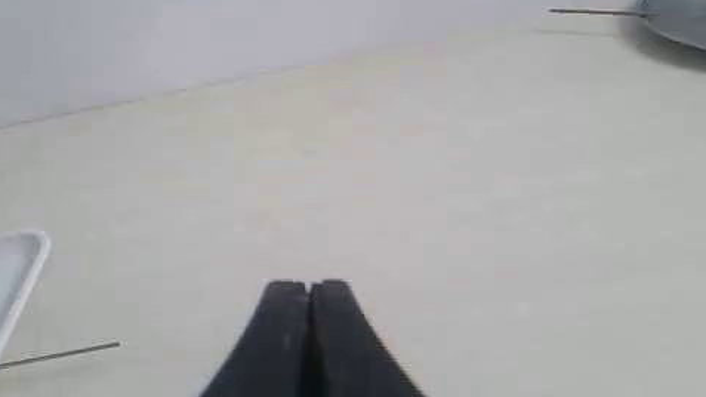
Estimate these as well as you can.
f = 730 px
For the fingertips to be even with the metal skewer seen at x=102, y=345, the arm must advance 0.246 meters.
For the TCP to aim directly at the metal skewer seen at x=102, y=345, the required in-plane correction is 0.111 meters to the left and 0.185 meters down.
